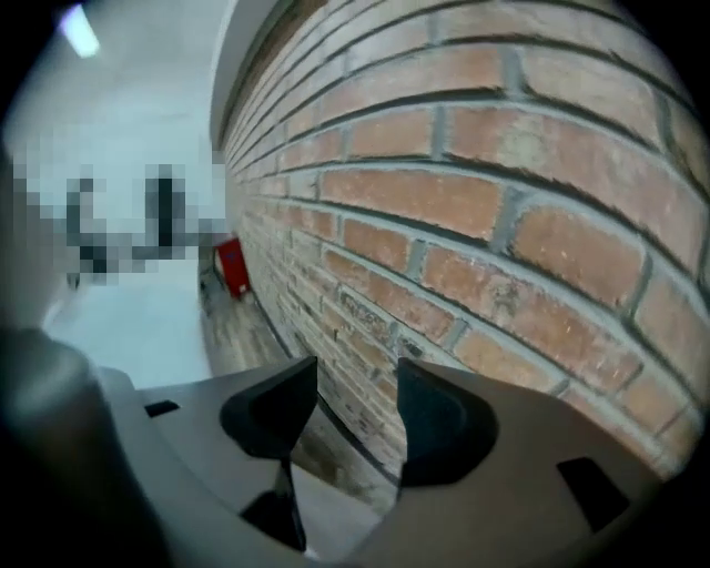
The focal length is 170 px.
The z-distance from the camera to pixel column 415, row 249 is 17 centimetres.
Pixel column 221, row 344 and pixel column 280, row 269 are 97 centimetres apart.
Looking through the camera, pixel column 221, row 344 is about 97 centimetres away.
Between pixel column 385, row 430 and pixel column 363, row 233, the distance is 49 centimetres.
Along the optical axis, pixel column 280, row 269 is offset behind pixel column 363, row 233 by 31 centimetres.
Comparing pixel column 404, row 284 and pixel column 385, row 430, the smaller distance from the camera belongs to pixel column 404, row 284.
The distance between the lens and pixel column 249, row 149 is 48 centimetres.
